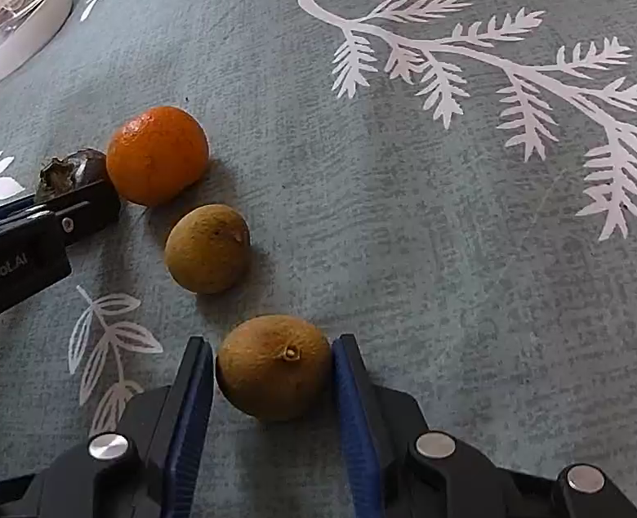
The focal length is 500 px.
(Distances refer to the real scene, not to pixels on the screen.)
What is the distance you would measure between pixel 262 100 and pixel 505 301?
0.445 feet

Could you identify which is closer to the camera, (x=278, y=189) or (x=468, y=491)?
(x=468, y=491)

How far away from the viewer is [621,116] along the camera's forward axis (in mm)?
142

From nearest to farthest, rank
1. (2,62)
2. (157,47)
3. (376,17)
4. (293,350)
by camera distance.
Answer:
(293,350), (376,17), (157,47), (2,62)

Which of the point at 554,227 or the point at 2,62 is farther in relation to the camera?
the point at 2,62

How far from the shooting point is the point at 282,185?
0.17 meters

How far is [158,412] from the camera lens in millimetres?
91

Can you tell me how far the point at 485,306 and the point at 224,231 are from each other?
7.8cm

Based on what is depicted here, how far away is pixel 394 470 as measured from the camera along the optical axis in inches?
3.05

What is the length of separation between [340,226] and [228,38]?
0.498 feet

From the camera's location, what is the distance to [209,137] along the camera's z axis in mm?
207

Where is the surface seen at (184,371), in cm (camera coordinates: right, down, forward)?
(-2.8, 2.4, 10.3)

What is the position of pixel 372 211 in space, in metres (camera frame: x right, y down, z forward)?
(0.017, -0.015, 0.154)

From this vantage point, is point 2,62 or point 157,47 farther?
point 2,62

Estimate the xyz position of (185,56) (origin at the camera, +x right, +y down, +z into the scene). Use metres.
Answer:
(-0.072, -0.111, 0.254)

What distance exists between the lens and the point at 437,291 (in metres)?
0.13

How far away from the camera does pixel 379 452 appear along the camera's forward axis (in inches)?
3.15

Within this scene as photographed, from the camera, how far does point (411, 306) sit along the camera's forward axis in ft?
0.44

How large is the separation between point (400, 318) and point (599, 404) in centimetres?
5.7

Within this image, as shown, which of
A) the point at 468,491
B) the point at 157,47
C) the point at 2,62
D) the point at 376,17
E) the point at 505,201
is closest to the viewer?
the point at 468,491

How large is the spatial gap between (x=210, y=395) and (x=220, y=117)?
5.48 inches

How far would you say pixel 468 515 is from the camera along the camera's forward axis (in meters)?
0.06

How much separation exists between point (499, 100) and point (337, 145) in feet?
0.20
